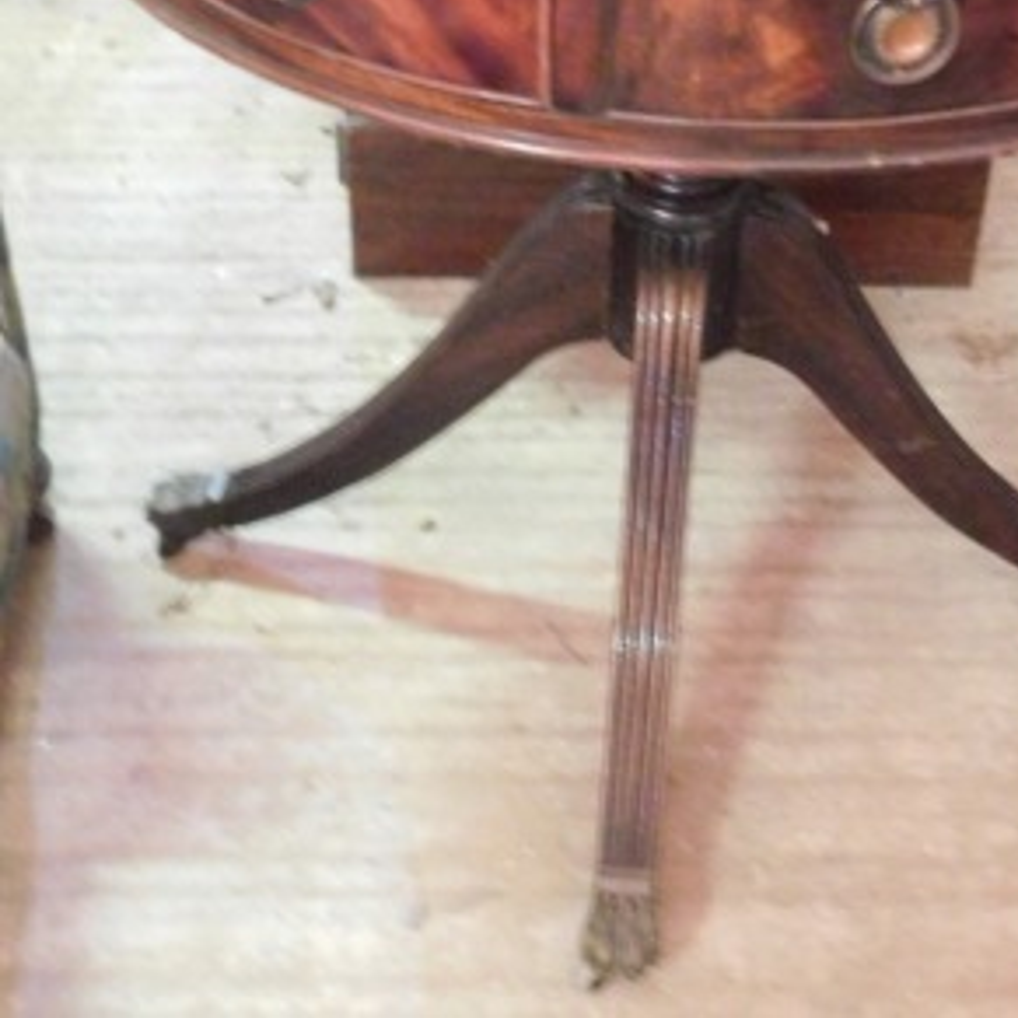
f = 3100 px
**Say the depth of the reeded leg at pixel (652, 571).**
about 1.83 metres

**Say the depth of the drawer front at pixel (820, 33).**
about 1.44 metres

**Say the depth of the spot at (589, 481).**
about 2.21 metres

